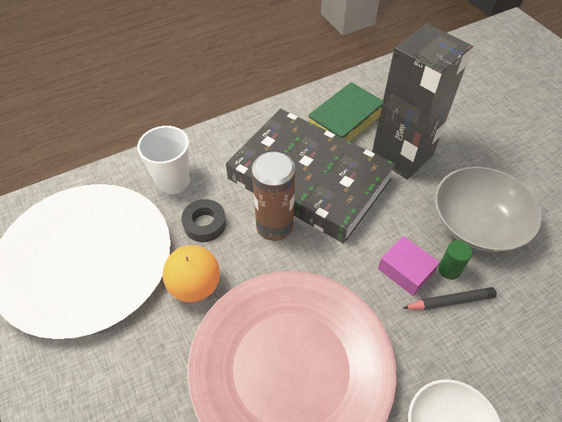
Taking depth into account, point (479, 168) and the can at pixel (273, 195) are 0.318 m apart.
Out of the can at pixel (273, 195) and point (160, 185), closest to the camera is the can at pixel (273, 195).
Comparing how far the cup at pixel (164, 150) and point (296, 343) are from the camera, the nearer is point (296, 343).
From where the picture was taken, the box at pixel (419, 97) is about 0.655 m away.
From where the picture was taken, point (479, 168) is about 0.731 m away.
